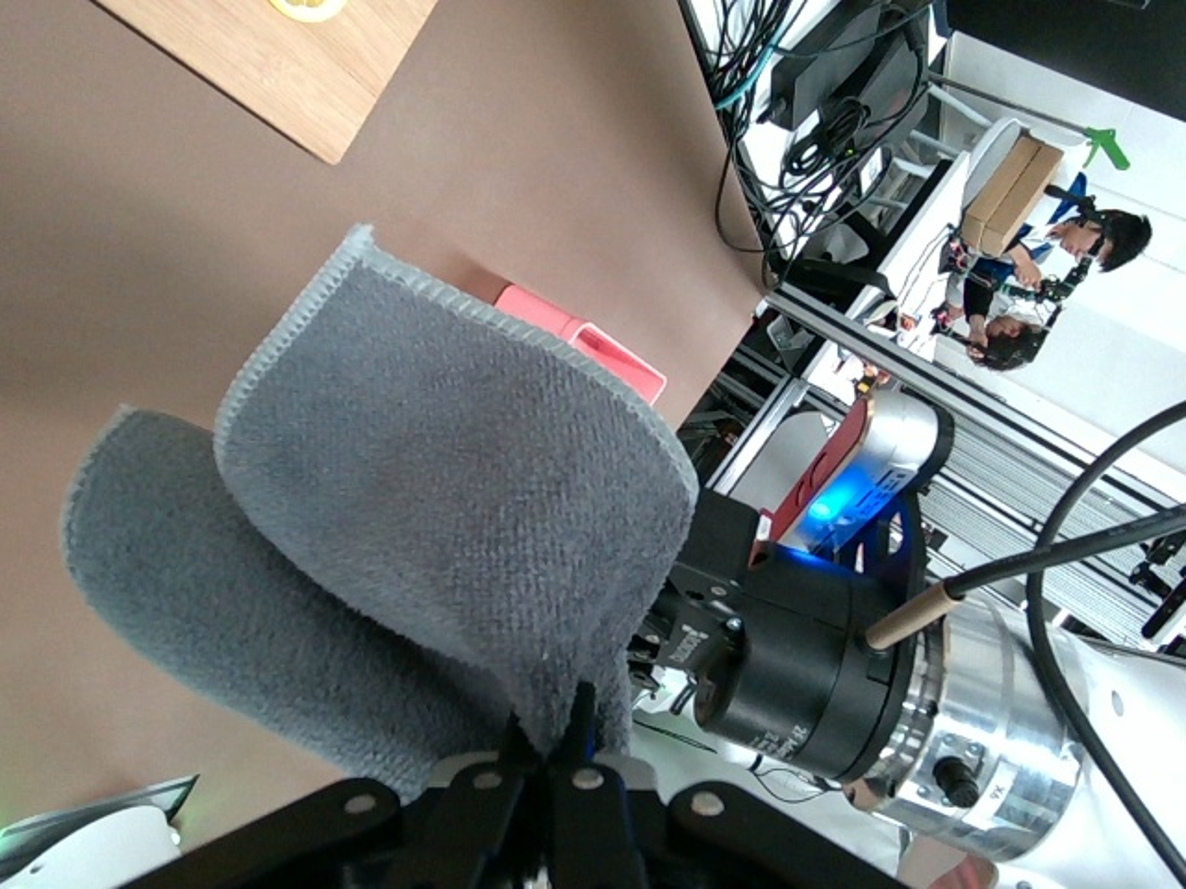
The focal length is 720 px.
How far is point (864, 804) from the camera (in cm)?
27.5
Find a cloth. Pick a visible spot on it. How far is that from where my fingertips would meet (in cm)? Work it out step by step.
Where the fingertips would meet: pixel (553, 723), depth ≈ 16.4 cm
Cloth: pixel (434, 526), depth ≈ 15.7 cm
Ahead = object depth − fingertip depth = 15.7 − 16.4 = -0.7 cm
Right of the fingertips ≈ -2.6 cm
Down from the fingertips ≈ -4.6 cm
Total distance = √(ahead² + right² + down²) = √((-0.7)² + (-2.6)² + (-4.6)²) = 5.3 cm
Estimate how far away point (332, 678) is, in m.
0.158
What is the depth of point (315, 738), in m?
0.154
